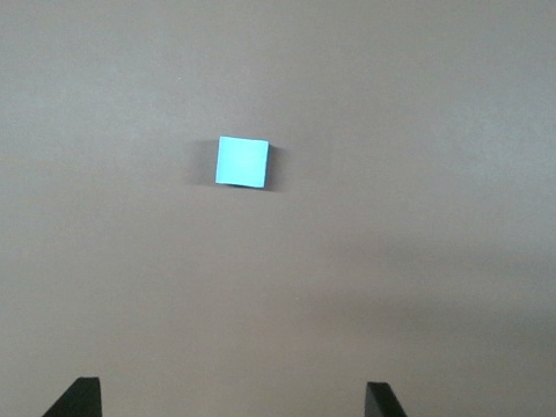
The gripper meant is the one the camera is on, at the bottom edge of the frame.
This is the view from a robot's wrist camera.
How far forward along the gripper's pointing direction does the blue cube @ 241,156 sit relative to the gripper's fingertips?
404 mm
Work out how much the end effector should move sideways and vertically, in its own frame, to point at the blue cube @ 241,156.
16 mm left; 127 mm up
